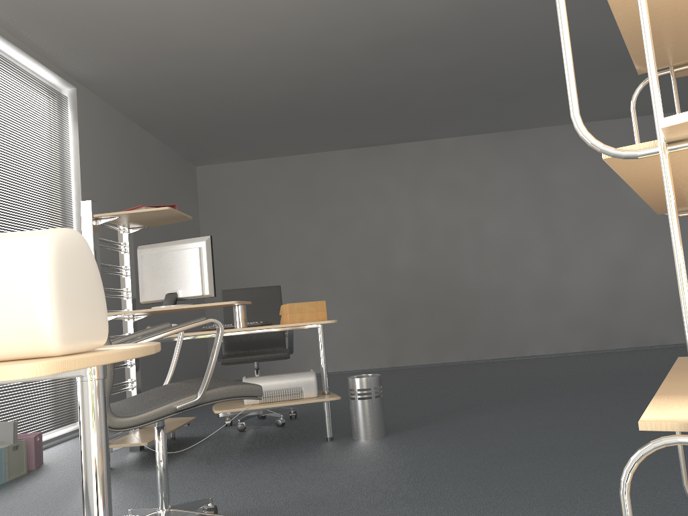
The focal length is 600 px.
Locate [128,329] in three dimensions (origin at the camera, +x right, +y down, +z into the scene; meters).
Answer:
(-1.42, 0.47, 3.93)

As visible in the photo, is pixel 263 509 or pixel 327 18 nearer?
pixel 263 509

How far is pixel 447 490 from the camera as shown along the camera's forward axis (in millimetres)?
2446

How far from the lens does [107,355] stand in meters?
0.73

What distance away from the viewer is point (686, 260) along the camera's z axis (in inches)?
298

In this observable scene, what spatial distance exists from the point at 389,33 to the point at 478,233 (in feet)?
11.9

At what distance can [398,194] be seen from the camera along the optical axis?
798cm

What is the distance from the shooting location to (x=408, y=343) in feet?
25.6

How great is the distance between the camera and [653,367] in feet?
18.6

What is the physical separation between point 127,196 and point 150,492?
383cm

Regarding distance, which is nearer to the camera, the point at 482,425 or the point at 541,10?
the point at 482,425

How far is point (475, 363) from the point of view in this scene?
24.8 ft

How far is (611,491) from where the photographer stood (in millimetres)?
2258

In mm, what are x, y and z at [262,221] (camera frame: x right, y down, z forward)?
(-1112, -499, 8120)

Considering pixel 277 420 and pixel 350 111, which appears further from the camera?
pixel 350 111

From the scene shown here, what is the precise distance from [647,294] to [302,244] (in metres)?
4.49

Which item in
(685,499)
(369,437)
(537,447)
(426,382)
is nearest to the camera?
(685,499)

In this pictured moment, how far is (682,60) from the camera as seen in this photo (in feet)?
3.26

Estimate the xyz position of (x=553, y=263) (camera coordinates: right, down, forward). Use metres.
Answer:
(2.72, 0.07, 7.71)

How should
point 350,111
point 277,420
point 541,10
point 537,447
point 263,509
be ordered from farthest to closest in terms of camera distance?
point 350,111, point 541,10, point 277,420, point 537,447, point 263,509

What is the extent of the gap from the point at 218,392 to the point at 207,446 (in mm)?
1977

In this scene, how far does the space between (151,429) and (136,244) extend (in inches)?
109

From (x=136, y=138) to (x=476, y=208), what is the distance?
169 inches
